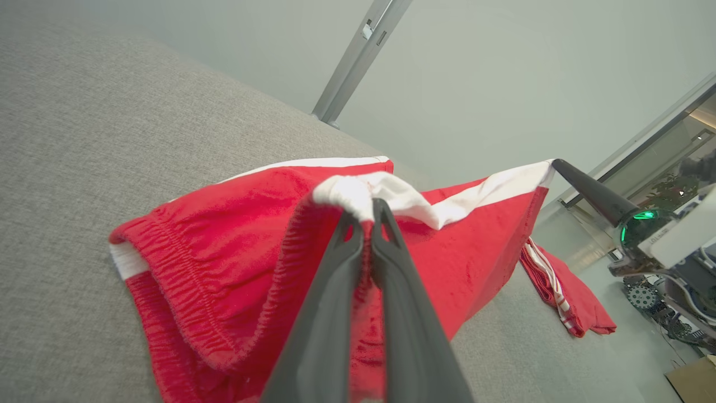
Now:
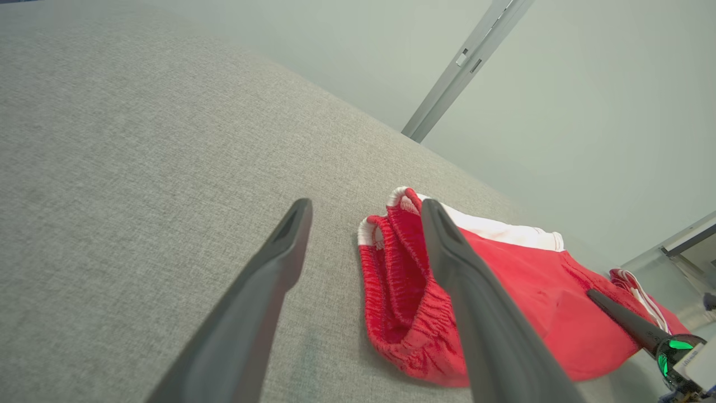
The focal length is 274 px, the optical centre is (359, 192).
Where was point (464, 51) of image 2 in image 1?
[368, 22]
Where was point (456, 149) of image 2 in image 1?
[373, 125]
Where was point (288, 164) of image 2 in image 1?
[115, 155]
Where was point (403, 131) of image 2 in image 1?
[316, 110]
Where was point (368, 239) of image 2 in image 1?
hidden
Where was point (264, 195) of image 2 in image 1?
[67, 200]
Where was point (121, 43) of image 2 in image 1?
out of view
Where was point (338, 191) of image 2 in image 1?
[189, 183]
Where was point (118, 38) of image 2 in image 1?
out of view
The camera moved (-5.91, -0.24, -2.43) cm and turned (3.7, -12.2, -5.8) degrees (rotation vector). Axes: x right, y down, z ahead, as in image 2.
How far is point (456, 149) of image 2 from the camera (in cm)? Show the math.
Match in image 1: (373, 125)
Lens distortion: small
Corrected for the turn = (373, 125) rotated by (-3.7, 12.2, 5.8) degrees = (438, 146)
Parallax in x = 438 - 456 = -18 px
Pixels from centre = 438 - 359 = 79 px
Depth = (focal length · move right - pixels from centre · move ahead) / parallax = (274 · (-5.91) - 79 · (-2.43)) / (-18) = (-1619.34 - (-191.97)) / (-18) = -1427.37 / (-18) = 79.3 cm
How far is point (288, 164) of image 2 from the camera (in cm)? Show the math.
Match in image 1: (115, 155)
Lens distortion: too large to triangulate
Estimated depth ≈ 23.2 cm
